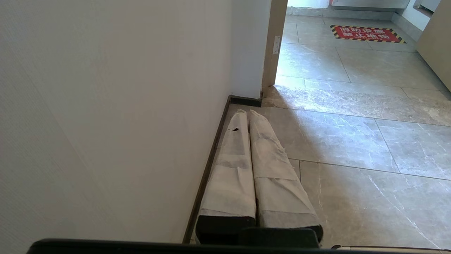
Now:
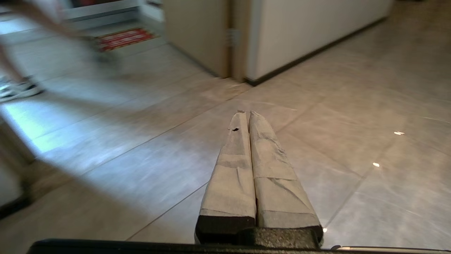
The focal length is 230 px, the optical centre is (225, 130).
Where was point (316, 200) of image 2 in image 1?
[408, 215]
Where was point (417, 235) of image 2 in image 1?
out of view
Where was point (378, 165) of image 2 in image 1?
out of view
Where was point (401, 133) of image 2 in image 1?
out of view
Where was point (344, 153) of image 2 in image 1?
out of view
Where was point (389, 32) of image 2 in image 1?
out of view
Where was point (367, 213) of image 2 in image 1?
out of view
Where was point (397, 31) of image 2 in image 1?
out of view
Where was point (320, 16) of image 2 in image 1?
out of view
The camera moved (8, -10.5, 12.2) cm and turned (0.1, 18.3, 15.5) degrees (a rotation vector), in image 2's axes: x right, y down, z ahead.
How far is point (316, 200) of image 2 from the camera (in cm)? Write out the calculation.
Same point in image 1: (408, 215)
Lens distortion: small
With the camera's turn undone = (408, 215) rotated by (-0.1, -18.3, -15.5) degrees = (323, 166)
Shift in y = 166 - 200 = -34 px
Pixels from centre = 166 - 130 = 36 px
Depth = (focal length · move down - pixels from centre · move ahead) / shift = (230 · (-10.5) - 36 · 12.2) / (-34) = (-2415 - 439.2) / (-34) = -2854.2 / (-34) = 83.9 cm
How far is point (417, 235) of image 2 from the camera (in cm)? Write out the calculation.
Same point in image 1: out of view, so can't triangulate
Estimated depth ≈ 75.2 cm
